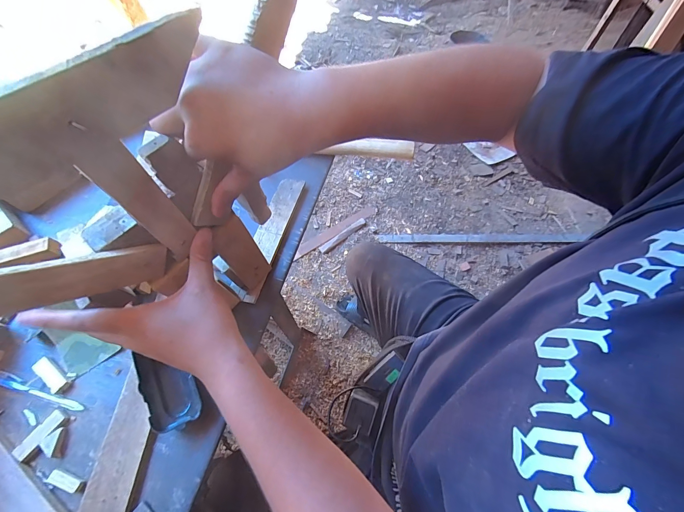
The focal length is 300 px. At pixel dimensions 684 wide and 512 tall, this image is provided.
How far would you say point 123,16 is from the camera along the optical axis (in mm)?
1371

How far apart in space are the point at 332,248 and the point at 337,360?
18.67 inches

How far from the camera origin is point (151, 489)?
318 millimetres

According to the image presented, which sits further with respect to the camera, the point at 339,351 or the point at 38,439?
the point at 339,351

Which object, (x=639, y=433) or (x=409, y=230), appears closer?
(x=639, y=433)

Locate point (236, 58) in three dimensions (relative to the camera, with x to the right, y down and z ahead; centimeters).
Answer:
(-7.4, -13.9, 21.1)

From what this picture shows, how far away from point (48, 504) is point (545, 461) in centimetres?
45.3

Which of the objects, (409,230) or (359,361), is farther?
(409,230)

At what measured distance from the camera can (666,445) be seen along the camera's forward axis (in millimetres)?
124

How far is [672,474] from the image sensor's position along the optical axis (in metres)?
0.119

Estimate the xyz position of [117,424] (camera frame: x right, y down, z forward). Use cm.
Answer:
(-25.1, 19.0, 33.9)

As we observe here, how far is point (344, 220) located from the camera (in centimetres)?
138.5

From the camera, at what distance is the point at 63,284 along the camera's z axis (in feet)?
0.744

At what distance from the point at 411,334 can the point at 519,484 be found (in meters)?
0.412

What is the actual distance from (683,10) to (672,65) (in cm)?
152.0

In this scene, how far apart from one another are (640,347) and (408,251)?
1.169 meters

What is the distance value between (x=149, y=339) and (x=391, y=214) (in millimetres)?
1260

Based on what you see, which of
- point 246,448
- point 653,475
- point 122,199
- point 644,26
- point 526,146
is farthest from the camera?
point 644,26

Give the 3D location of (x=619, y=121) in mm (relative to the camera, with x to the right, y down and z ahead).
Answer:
(217, -105, 235)

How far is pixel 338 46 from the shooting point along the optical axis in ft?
7.153

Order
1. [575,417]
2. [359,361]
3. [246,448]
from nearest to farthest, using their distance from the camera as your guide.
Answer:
[575,417], [246,448], [359,361]

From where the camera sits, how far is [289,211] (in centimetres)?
47.3

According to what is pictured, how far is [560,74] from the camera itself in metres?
0.258
